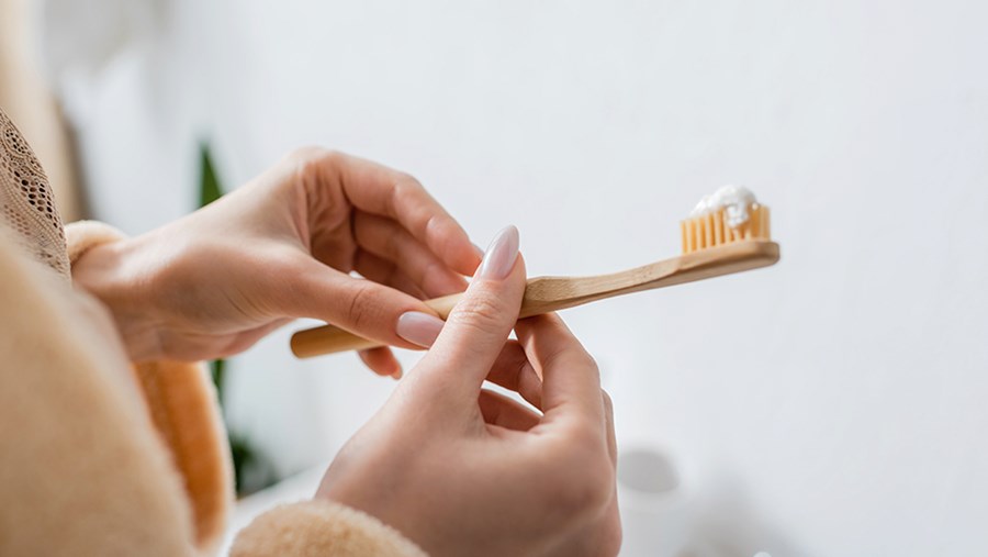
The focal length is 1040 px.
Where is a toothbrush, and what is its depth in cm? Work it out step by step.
Pixel: (703, 258)
Edge pixels: (294, 354), (768, 229)
Apparent size = sqrt((768 - 294)^2 + (354 - 229)^2) = 490 px
True size: about 17.5 cm
Distance from the camera = focal length * true size / apparent size = 1040 * 17.5 / 490 = 37.1 cm
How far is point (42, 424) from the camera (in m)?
0.264
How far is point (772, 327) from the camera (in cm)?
44.1
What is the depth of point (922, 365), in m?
0.393
